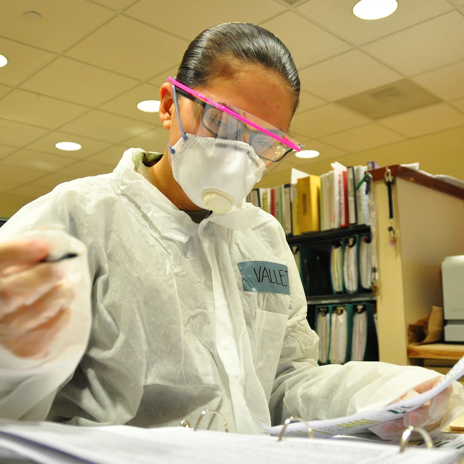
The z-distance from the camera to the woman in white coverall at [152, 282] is 84.7 cm.
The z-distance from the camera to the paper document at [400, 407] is 61.4 cm.
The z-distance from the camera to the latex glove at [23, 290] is 51.3 cm.
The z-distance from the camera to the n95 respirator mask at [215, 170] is 90.7 cm.
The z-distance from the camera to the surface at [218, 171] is 90.6 cm.
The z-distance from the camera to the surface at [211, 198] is 91.1 cm.
